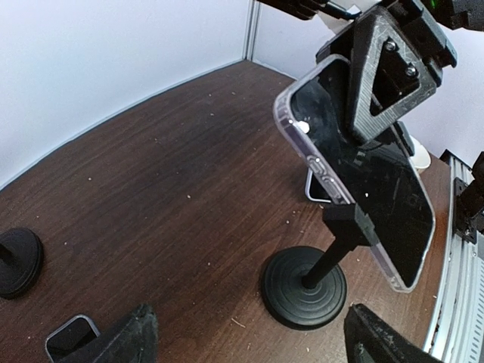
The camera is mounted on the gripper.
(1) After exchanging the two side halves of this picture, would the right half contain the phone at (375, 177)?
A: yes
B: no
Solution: B
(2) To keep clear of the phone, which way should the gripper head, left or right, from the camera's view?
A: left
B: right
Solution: A
